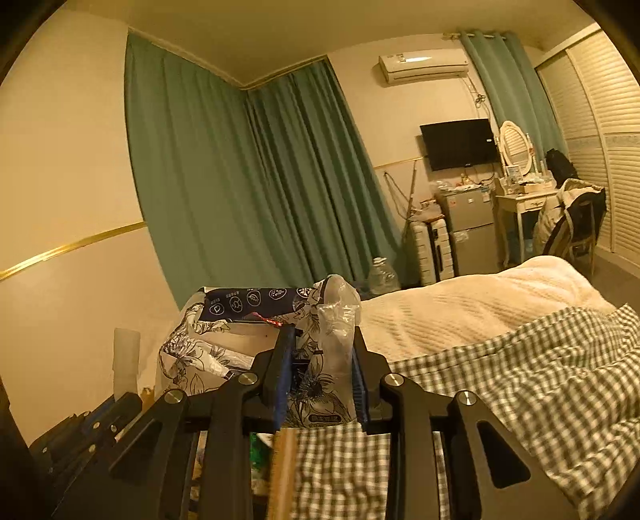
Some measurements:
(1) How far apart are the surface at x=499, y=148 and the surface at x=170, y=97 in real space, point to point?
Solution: 266.6 cm
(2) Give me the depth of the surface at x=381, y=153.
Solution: 204.0 cm
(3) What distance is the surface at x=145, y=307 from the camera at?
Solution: 77.1 cm
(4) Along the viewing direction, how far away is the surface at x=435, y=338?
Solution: 43.6 cm
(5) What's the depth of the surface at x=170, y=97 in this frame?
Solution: 102.6 cm
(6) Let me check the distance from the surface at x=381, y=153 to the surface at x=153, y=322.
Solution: 214.6 cm
